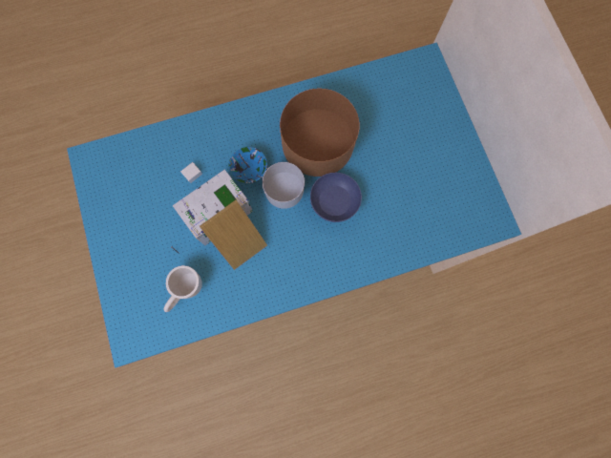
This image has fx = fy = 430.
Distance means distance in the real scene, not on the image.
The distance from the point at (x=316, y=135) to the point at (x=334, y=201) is 181 mm.
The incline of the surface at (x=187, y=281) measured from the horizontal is 0 deg.
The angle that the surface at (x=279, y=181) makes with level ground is 0 deg.
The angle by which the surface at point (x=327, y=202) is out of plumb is 90 deg.
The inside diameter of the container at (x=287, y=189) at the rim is 95 mm.
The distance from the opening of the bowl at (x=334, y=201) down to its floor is 31 mm.
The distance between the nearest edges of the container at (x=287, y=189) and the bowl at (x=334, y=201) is 17 mm.
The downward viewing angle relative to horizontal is 77 deg.
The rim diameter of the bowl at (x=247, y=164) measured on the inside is 85 mm.
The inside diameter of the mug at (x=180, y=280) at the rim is 62 mm.
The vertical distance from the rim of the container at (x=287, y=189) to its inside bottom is 59 mm.
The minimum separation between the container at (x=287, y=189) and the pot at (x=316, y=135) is 11 mm.
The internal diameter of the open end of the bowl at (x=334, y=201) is 118 mm.
